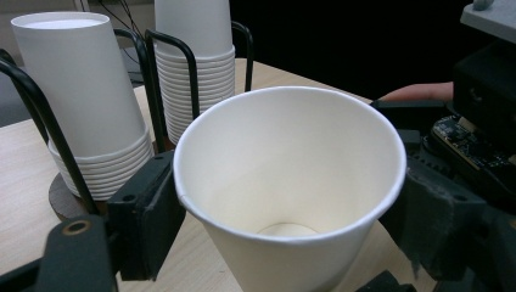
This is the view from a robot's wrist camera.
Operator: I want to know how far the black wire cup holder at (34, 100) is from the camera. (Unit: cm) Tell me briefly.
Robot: Roughly 14.3 cm.
